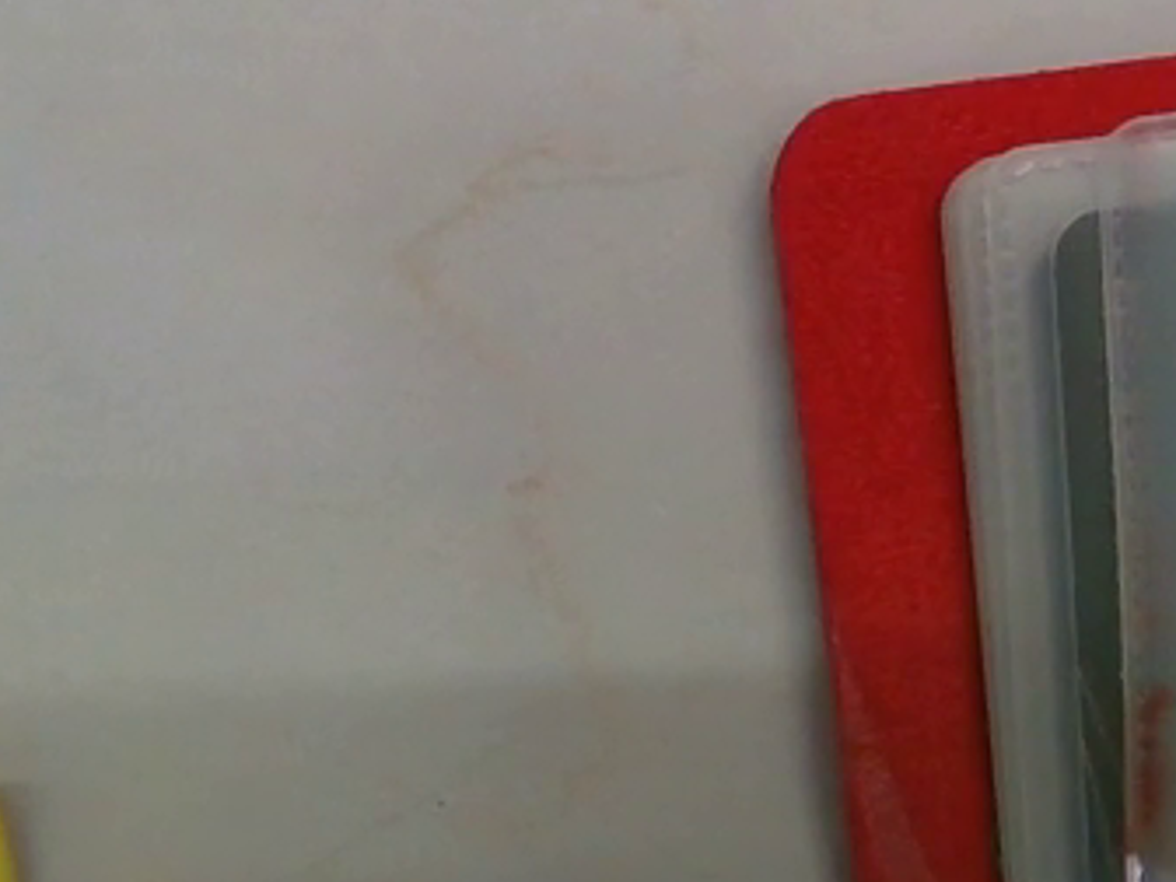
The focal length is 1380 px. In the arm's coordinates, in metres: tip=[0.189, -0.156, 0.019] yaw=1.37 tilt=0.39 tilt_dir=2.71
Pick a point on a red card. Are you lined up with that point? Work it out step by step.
Red card: at (862, 169)
Spot straight below the gripper: (644, 802)
Gap right in the image ≈ 0.016 m
Gap up in the image ≈ 0.045 m
Image right, in the arm's axes = (cos(yaw), sin(yaw)) = (cos(1.37), sin(1.37)) = (0.199, 0.980)
Image up, in the arm's axes = (-sin(yaw), cos(yaw)) = (-0.980, 0.199)
Move = gap right × image right + gap up × image up = 0.016 × (0.199, 0.980) + 0.045 × (-0.980, 0.199) = (-0.041, 0.025) m
Target = tip + move = (0.189, -0.156) + (-0.041, 0.025) = (0.148, -0.131) m
Distance to move = √((-0.041)² + 0.025²) = 0.048 m
Lined up (within 0.02 m)? 0.048 ≥ 0.02, so no
